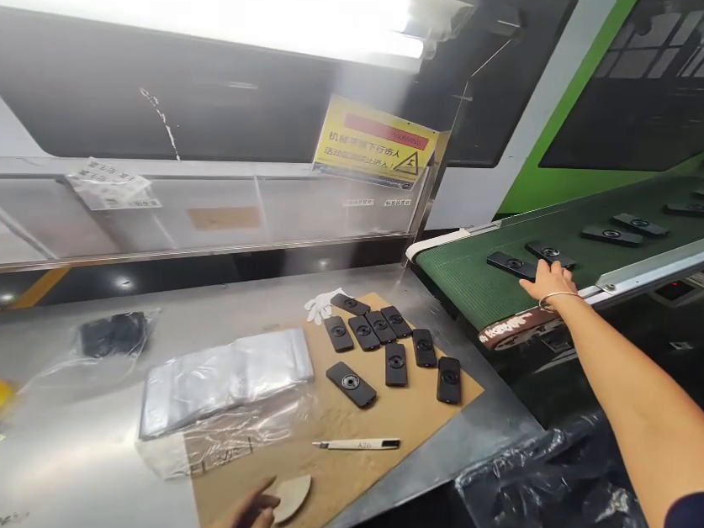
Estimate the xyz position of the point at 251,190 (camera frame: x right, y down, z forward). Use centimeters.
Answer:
(-22.9, -22.8, 64.0)

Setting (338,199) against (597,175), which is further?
(597,175)

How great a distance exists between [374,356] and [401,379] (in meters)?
0.09

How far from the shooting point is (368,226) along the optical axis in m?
0.82

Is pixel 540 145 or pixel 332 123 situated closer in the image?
pixel 332 123

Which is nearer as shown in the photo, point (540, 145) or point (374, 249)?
point (540, 145)

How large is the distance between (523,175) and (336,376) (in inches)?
38.13

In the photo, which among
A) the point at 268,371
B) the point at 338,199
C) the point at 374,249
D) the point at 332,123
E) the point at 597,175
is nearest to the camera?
the point at 332,123

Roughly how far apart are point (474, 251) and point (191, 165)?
0.68 m

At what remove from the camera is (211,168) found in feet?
1.86

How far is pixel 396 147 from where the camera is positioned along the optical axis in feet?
2.02

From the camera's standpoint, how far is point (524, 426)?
564 mm

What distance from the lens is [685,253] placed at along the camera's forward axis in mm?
490

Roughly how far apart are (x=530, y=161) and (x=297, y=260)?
1.23m

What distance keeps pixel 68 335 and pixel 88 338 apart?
0.139 ft

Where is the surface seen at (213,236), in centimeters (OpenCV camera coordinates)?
(-36.4, -10.3, 76.1)

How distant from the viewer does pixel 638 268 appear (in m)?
0.49

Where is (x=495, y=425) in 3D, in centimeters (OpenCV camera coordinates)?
(30.4, 44.7, 56.1)

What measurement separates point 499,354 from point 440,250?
58.9 cm

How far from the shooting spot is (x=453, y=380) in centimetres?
61.8

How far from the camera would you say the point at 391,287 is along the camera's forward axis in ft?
2.93

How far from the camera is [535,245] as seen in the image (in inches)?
24.74

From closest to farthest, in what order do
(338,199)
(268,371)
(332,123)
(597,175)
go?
(332,123) < (268,371) < (338,199) < (597,175)
